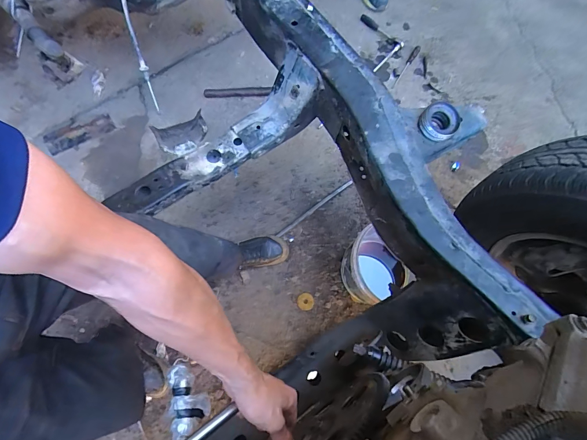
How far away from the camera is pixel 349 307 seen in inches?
44.99

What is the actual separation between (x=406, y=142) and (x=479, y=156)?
3.073 feet

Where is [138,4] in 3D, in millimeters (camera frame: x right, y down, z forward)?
(-438, -610, 916)

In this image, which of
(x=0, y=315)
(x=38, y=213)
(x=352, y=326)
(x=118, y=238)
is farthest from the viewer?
(x=352, y=326)

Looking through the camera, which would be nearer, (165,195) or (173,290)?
(173,290)

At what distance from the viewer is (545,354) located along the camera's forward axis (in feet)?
0.80

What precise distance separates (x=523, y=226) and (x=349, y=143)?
1.601ft

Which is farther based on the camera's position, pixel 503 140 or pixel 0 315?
pixel 503 140

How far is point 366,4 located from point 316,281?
1539 mm

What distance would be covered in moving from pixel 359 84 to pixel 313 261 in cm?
64.7

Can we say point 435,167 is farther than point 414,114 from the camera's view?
Yes

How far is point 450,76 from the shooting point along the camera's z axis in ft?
5.34

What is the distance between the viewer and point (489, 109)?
1533 mm

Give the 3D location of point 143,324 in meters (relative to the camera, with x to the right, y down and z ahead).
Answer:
(-0.142, 0.099, 0.308)

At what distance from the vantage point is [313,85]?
0.79 metres

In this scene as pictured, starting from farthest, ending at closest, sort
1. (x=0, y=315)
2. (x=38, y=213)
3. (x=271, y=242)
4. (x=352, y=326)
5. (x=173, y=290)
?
(x=271, y=242), (x=352, y=326), (x=0, y=315), (x=173, y=290), (x=38, y=213)

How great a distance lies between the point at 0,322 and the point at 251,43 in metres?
1.26

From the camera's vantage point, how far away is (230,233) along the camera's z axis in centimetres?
120.1

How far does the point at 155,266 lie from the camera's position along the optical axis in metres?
0.28

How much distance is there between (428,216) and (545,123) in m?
1.36

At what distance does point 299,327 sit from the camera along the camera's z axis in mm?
1111

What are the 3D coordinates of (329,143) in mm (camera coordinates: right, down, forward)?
(147, -316, 1334)

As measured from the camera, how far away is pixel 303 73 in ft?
2.60
